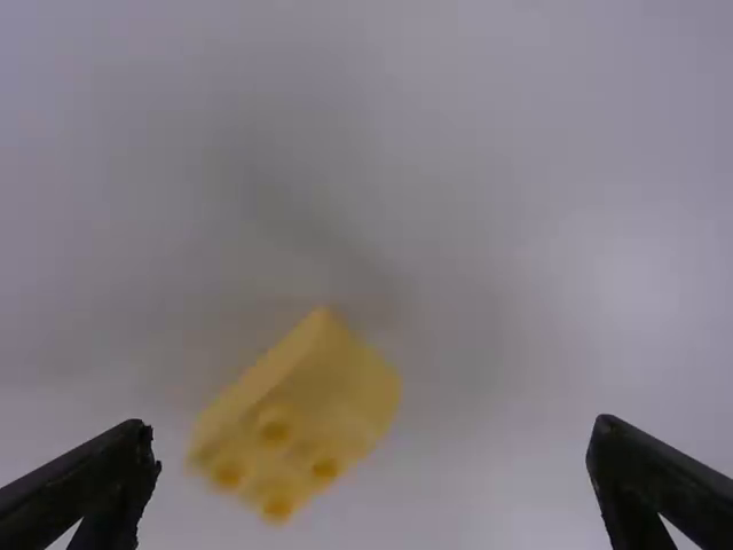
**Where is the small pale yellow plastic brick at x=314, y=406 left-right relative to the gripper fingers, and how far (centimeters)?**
left by 1.3 centimeters

